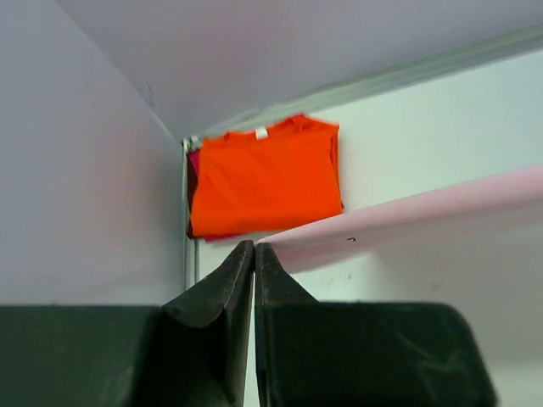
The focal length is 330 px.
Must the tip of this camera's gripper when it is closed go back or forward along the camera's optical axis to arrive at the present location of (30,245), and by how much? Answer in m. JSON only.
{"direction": "forward", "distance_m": 0.228}

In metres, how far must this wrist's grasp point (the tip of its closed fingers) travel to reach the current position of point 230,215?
0.443

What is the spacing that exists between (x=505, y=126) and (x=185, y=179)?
25.78 inches

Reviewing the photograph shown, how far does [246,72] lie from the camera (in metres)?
0.676

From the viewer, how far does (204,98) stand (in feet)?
2.370

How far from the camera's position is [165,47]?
603 mm

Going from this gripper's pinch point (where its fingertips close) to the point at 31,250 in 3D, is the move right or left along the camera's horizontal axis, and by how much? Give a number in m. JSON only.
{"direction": "left", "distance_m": 0.266}

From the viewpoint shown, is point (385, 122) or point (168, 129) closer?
point (385, 122)

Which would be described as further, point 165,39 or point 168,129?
point 168,129

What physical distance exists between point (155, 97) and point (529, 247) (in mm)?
729

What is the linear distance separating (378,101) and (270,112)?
0.789 feet

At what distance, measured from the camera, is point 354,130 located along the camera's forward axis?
679 millimetres

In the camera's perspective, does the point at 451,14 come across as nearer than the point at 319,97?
Yes

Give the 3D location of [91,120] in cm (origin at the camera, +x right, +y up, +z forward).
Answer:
(-28.3, 14.1, 52.5)

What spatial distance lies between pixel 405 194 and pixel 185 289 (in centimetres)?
46.1

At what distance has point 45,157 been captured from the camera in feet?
1.391

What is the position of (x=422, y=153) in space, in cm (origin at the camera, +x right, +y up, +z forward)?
(28.7, 10.4, 61.4)

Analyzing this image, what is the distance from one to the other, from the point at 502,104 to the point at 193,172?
0.631m

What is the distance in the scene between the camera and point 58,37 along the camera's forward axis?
1.619 feet

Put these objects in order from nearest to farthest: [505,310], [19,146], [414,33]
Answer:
[19,146], [505,310], [414,33]

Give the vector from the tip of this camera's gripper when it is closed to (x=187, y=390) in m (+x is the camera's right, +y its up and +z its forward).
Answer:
(-0.005, -0.008, -0.105)

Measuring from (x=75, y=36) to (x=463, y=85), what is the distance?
712 millimetres

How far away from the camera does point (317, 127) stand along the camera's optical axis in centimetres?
61.3

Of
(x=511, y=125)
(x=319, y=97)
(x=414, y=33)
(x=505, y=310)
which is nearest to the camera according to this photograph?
(x=505, y=310)

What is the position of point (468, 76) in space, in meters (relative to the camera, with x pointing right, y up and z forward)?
(0.402, 0.265, 0.656)

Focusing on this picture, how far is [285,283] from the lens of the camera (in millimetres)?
93

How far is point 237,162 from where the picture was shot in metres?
0.633
